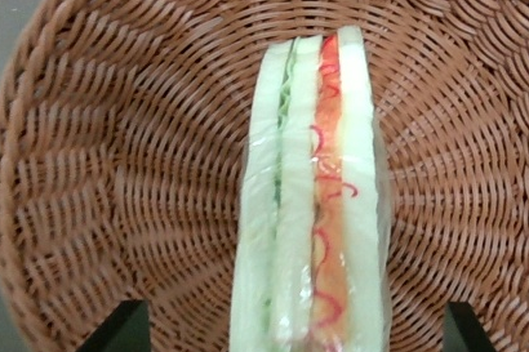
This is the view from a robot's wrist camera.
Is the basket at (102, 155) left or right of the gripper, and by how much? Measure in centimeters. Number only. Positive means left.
11.0
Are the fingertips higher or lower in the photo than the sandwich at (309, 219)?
lower
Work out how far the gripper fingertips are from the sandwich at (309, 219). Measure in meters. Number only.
0.029
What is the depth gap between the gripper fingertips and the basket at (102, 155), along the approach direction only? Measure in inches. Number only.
4.1
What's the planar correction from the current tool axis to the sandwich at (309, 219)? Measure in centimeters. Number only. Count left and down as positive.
[-0.3, -2.8]
